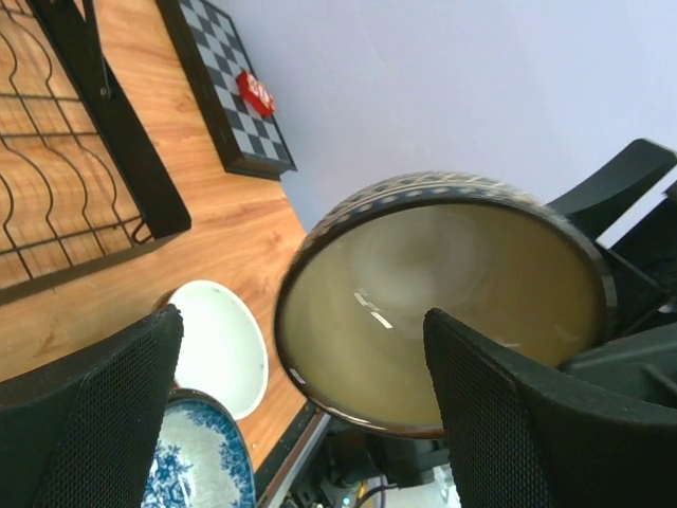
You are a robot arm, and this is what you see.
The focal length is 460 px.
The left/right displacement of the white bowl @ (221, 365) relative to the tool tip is 74 mm left.
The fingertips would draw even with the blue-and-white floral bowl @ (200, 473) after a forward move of 6 mm.
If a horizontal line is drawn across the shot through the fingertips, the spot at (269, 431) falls below it.
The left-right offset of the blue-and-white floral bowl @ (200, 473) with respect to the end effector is 71 mm left.
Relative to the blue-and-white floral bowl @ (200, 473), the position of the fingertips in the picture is higher.
